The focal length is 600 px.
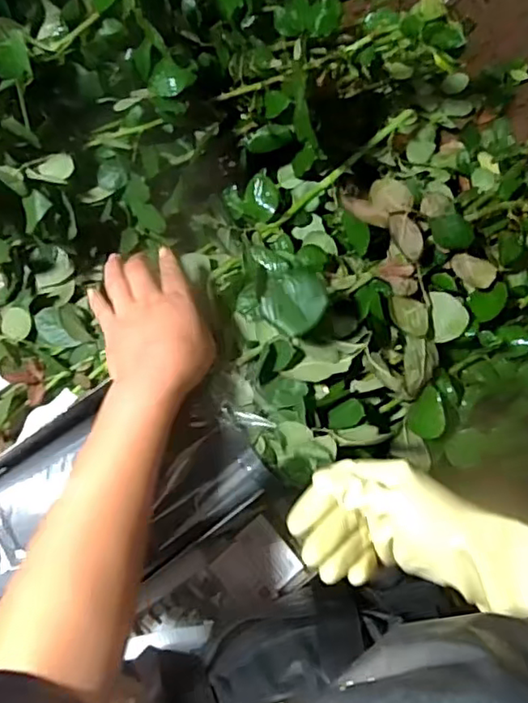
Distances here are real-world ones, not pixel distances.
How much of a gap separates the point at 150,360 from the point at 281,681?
0.781 ft

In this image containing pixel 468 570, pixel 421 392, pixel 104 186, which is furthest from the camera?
pixel 104 186

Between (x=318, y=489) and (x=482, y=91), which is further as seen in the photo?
(x=482, y=91)

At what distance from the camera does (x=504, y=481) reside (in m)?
1.490

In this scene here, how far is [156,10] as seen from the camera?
1.936 feet

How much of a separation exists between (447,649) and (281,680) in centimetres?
14.1

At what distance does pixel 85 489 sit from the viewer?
0.392 m

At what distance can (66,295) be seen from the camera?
2.177 feet

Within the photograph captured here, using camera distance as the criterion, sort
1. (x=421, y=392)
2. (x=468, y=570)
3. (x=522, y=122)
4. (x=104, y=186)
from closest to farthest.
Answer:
(x=468, y=570) → (x=421, y=392) → (x=104, y=186) → (x=522, y=122)

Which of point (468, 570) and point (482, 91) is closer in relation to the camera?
point (468, 570)

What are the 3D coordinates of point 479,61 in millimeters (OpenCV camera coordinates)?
(295, -397, 788)

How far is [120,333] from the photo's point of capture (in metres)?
0.501

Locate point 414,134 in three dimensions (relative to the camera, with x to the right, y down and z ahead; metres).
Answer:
(0.187, -0.271, 0.724)

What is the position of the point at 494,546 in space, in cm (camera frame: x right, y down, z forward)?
(16.2, 13.6, 42.7)

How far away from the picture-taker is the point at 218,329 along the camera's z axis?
0.579 m

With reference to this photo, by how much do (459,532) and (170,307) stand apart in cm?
28.4

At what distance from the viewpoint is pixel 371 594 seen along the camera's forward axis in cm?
53.2

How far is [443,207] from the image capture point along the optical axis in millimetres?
571

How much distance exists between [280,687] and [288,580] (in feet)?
0.732

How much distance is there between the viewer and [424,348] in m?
0.547

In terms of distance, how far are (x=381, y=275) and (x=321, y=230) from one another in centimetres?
11.5

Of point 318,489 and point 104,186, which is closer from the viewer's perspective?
point 318,489
